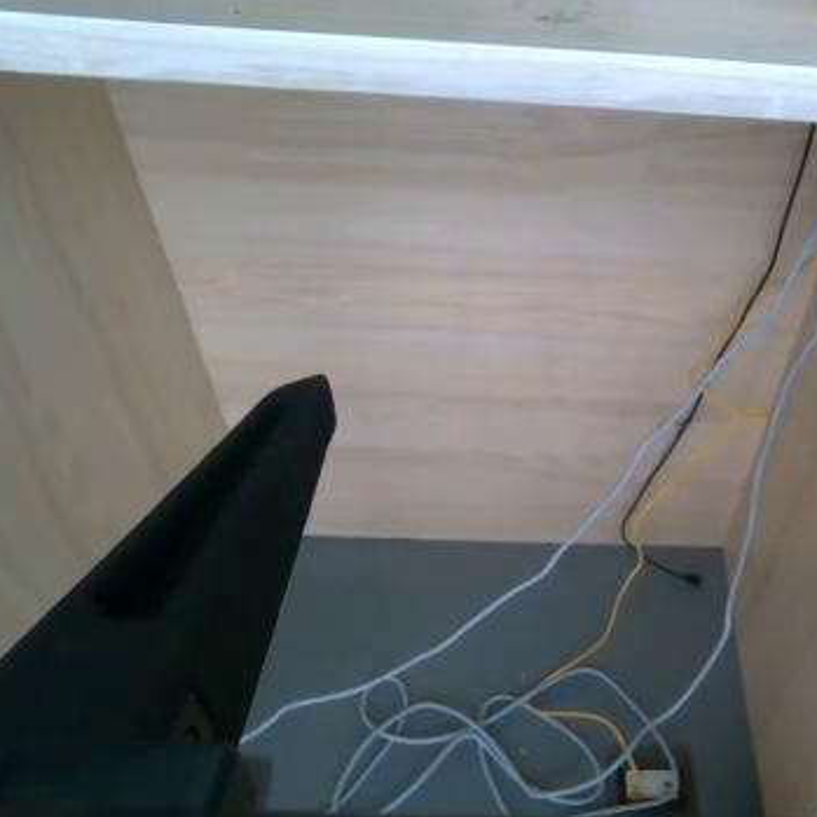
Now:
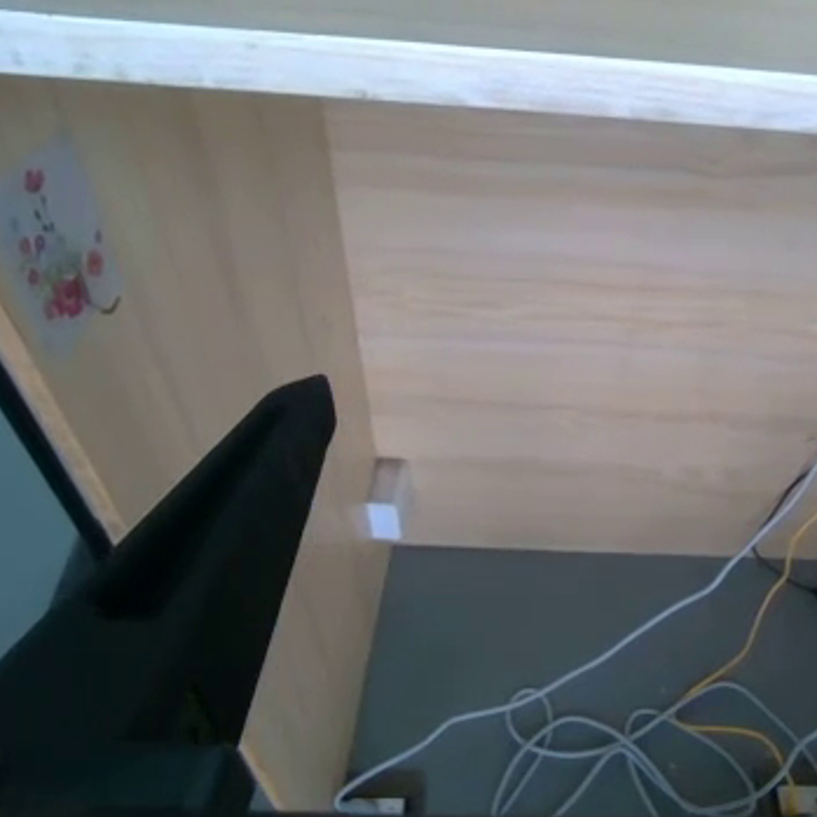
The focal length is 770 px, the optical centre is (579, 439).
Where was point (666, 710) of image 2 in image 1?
[522, 696]
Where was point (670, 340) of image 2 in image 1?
[499, 323]
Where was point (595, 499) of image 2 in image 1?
[461, 485]
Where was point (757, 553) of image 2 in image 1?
[626, 540]
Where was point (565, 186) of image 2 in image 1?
[360, 169]
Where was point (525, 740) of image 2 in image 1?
[376, 726]
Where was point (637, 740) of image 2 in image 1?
[489, 726]
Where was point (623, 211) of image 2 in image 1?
[424, 194]
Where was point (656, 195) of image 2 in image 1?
[453, 177]
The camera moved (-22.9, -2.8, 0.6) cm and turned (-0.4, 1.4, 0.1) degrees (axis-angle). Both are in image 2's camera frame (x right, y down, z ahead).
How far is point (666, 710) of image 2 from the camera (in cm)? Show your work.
Match in image 1: (522, 696)
Lens distortion: small
Corrected for the turn = (522, 696) rotated by (0.4, -1.4, -0.1) degrees = (504, 691)
Shift in x = 504 - 666 = -162 px
Pixels from centre = 504 - 579 = -75 px
Depth = (focal length · move right - pixels from centre · move ahead) / shift = (770 · (-22.9) - (-75) · 0.6) / (-162) = (-17633 - (-45)) / (-162) = -17588 / (-162) = 108.6 cm
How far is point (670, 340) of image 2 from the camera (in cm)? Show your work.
Match in image 1: (499, 323)
Lens distortion: small
Corrected for the turn = (499, 323) rotated by (0.4, -1.4, -0.1) degrees = (480, 317)
Shift in x = 480 - 670 = -190 px
Pixels from centre = 480 - 579 = -99 px
Depth = (focal length · move right - pixels from centre · move ahead) / shift = (770 · (-22.9) - (-99) · 0.6) / (-190) = (-17633 - (-59.4)) / (-190) = -17573.6 / (-190) = 92.5 cm
